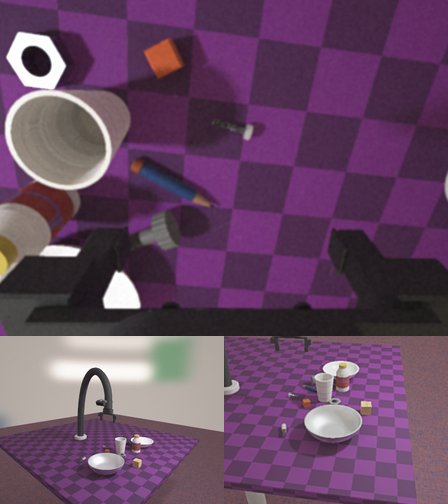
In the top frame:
> I need to point straight at the cup. How much left/right, how much up/down? A rough figure will do.
13cm to the left and 1cm up to line up with the cup.
> I need to point straight at the nut. How much left/right, how much up/down? A rough figure will do.
16cm to the left and 6cm up to line up with the nut.
> I need to point straight at the bolt at (236, 128). How much left/right, how much up/down? A rough figure will do.
1cm to the right and 1cm up to line up with the bolt at (236, 128).
> I need to point straight at the block at (164, 58). How much left/right, how much up/down? A rough figure will do.
5cm to the left and 7cm up to line up with the block at (164, 58).
